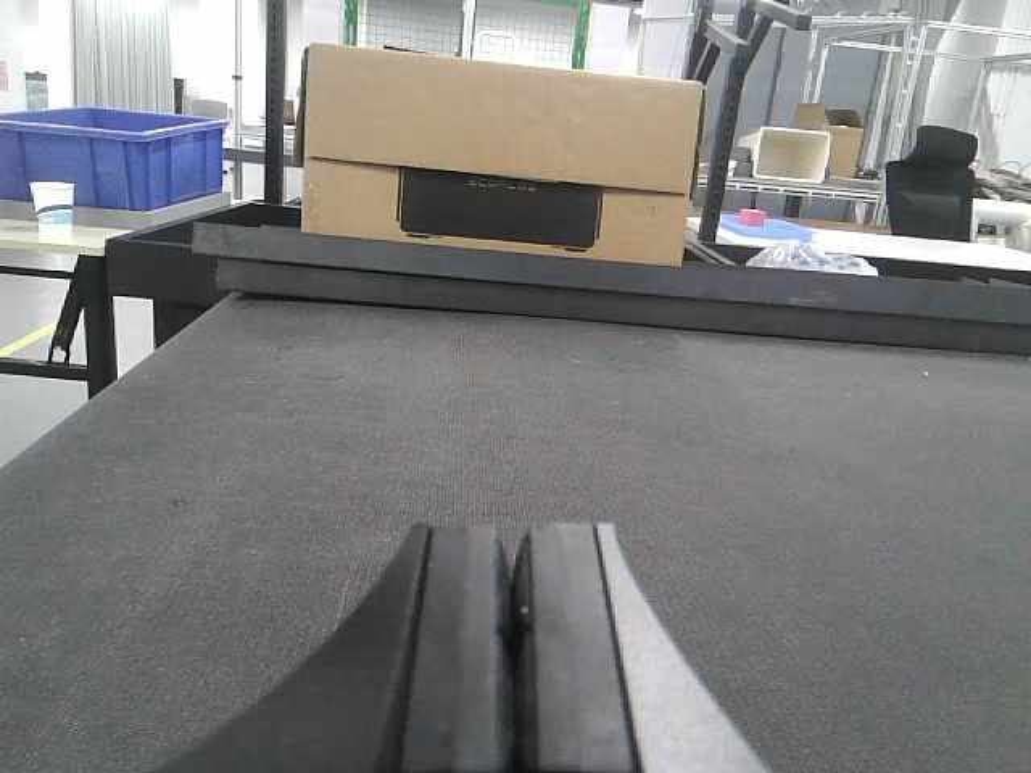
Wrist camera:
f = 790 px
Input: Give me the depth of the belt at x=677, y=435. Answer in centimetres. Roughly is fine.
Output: Somewhere near 62 cm.
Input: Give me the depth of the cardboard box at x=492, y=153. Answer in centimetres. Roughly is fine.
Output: Somewhere near 91 cm.
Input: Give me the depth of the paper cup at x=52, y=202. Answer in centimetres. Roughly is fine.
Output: Somewhere near 134 cm.
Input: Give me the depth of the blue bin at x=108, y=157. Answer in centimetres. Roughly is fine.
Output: Somewhere near 141 cm.
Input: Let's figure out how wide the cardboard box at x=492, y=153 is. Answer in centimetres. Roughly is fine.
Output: Approximately 21 cm.
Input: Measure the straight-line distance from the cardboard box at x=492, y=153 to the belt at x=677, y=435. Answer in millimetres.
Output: I'd say 438 mm.
